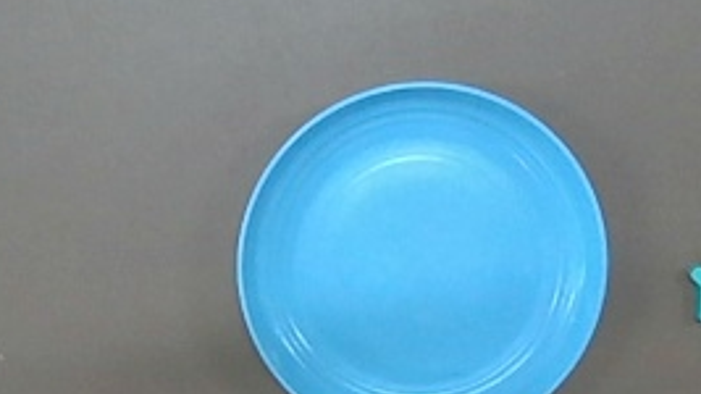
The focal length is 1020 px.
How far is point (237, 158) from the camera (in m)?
0.559
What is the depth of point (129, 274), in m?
0.572
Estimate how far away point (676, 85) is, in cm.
54.7
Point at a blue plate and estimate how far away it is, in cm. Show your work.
Position in the image: (421, 248)
Edges: (240, 263), (607, 263)
Apparent size = 607 - 240 = 367 px
Physical size ≈ 19.6 cm
Depth = focal length · physical size / apparent size = 1020 · 19.6 / 367 = 54.5 cm
